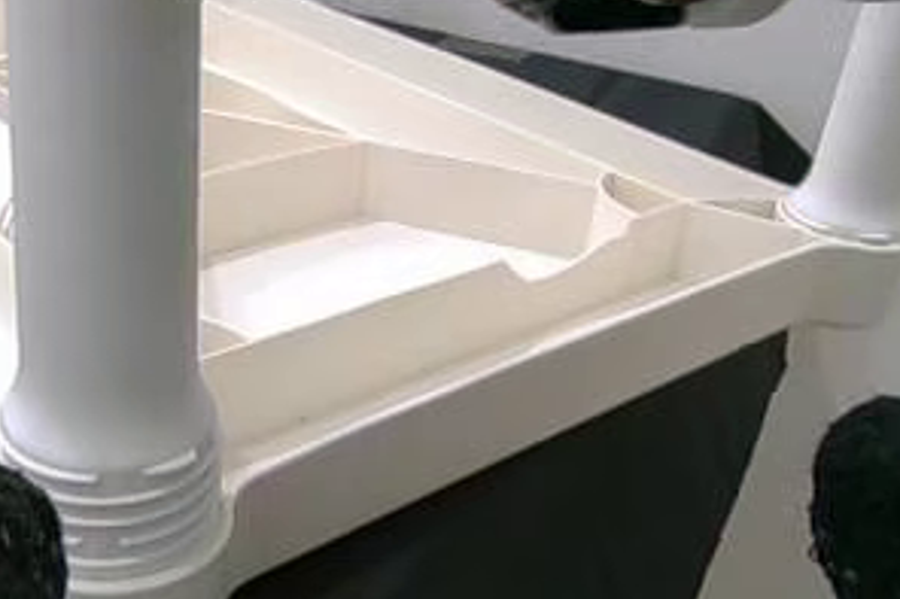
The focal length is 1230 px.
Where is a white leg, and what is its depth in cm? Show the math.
Location: (110, 415)
Endpoints: (17, 182), (196, 176)
Apparent size = sqrt((196 - 17)^2 + (182 - 176)^2) = 179 px
Real size ≈ 3.3 cm
Depth = focal length * real size / apparent size = 1230 * 3.3 / 179 = 22.7 cm
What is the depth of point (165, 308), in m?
0.240
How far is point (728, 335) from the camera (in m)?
0.430
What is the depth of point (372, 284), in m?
0.450
